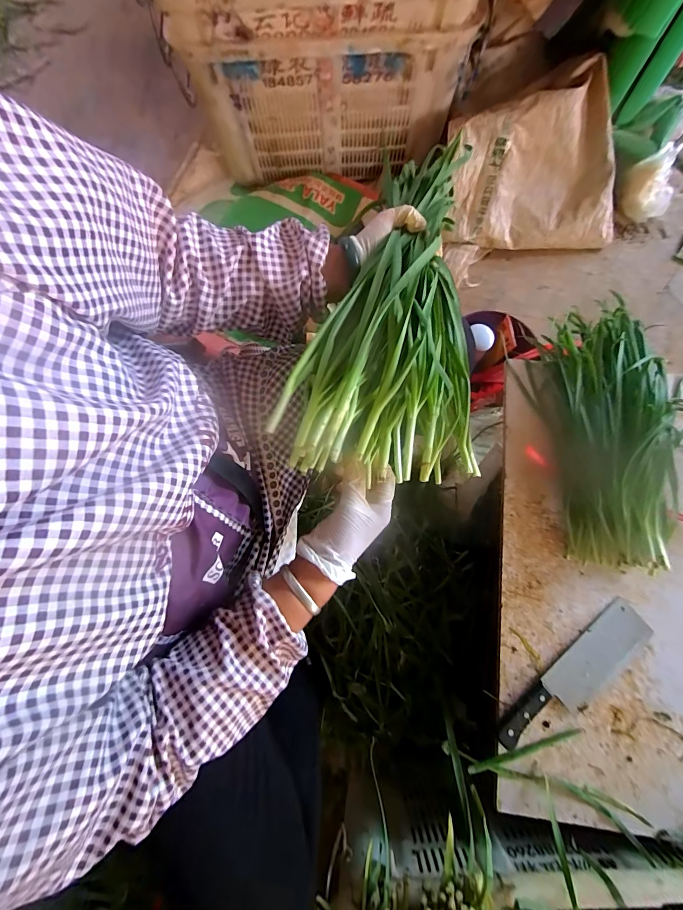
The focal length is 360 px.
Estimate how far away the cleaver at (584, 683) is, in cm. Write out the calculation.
Opposite edges: (637, 612), (506, 750)
Actual size ≈ 26.4 cm
Apparent size = √((637 - 506)² + (750 - 612)²) = 190 px
Depth = focal length × actual size / apparent size = 360 × 26.4 / 190 = 50.0 cm
